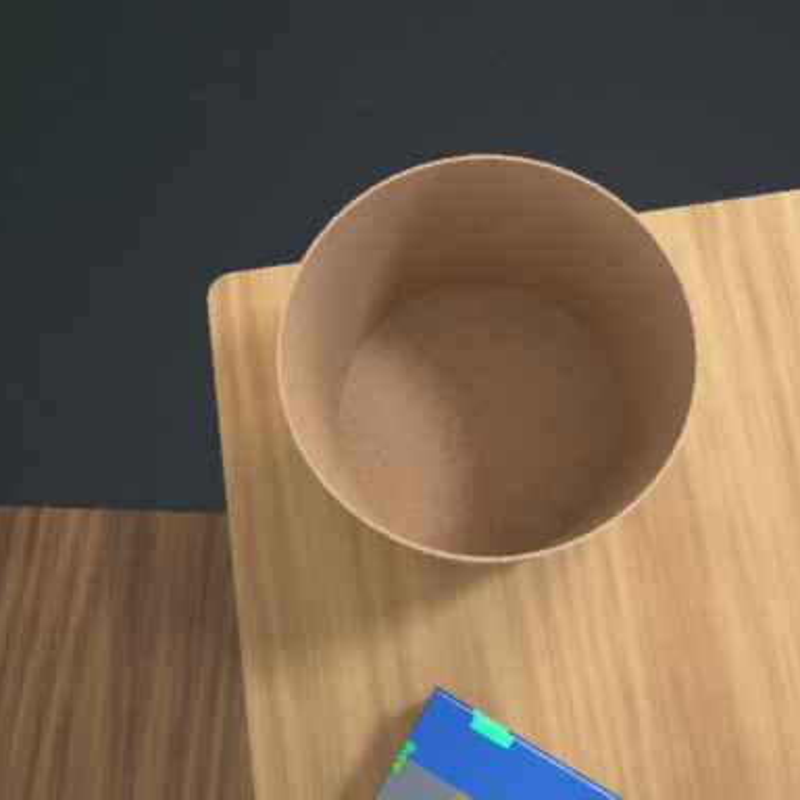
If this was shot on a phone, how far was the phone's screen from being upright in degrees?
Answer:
76
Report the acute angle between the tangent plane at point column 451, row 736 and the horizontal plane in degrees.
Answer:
0
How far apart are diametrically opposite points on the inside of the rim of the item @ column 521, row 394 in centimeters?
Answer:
13.4
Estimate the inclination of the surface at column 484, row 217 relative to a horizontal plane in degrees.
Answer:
87
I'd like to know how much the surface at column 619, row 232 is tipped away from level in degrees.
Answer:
87
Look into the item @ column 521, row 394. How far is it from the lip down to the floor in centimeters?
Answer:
10.4
